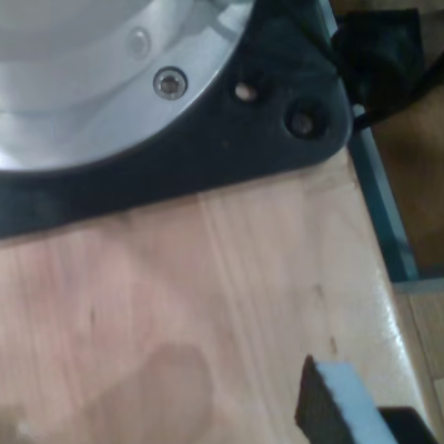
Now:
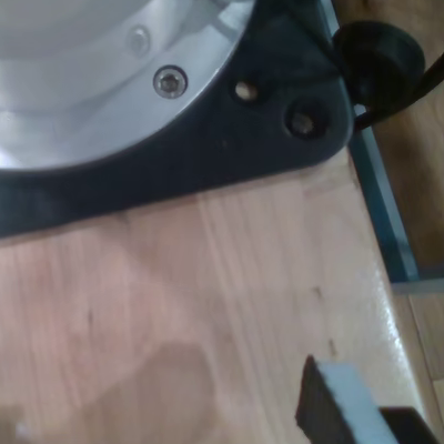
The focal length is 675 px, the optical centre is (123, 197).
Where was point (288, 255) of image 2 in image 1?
[288, 255]
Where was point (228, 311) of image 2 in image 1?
[229, 310]
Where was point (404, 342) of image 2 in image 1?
[405, 340]
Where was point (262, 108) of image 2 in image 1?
[262, 108]
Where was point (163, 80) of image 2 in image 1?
[163, 82]
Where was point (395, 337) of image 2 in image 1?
[396, 335]
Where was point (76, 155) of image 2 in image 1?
[77, 156]
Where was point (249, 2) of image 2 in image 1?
[248, 4]
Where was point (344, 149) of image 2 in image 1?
[343, 149]
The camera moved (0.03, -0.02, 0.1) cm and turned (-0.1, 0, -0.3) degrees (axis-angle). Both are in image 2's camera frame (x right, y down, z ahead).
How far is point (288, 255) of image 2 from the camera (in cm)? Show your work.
In image 1: (288, 255)
Lens distortion: small
Corrected for the turn = (288, 255) rotated by (0.1, 0, 0.3) degrees = (288, 255)
Shift in x = 288 - 288 = 0 px, too small to triangulate
Estimated depth ≈ 18.1 cm
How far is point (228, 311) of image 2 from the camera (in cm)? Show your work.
In image 1: (229, 310)
Lens distortion: small
Corrected for the turn = (229, 310) rotated by (0.1, 0, 0.3) degrees = (228, 309)
Shift in y = 309 - 311 = -2 px, too small to triangulate
Estimated depth ≈ 17.9 cm
